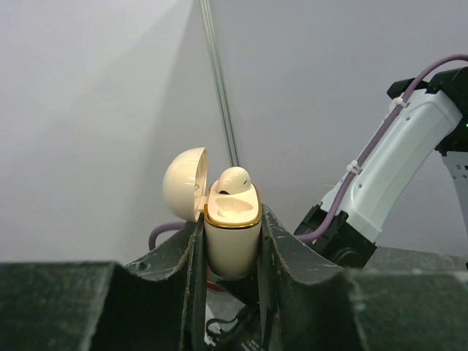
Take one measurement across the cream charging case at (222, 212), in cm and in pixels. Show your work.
Physical span ≈ 5.7 cm
Edges: (182, 153), (255, 261)
Span in pixels = √((255 - 182)² + (261 - 153)²) = 130 px
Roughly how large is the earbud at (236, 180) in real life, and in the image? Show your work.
Physical span ≈ 1.5 cm
Edges: (219, 180), (250, 180)
Span in pixels = 250 - 219 = 31 px
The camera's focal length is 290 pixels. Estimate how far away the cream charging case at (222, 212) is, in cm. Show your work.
Depth = focal length · physical span / span in pixels = 290 · 5.7 / 130 = 12.7 cm
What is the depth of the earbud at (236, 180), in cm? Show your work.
Depth = focal length · physical span / span in pixels = 290 · 1.5 / 31 = 14.0 cm
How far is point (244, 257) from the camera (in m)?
0.12
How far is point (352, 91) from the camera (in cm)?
77.6
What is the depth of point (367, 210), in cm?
30.6
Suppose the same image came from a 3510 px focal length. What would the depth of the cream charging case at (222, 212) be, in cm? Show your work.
Depth = focal length · physical span / span in pixels = 3510 · 5.7 / 130 = 153.9 cm
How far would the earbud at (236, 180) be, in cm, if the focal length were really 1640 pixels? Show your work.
Depth = focal length · physical span / span in pixels = 1640 · 1.5 / 31 = 79.4 cm
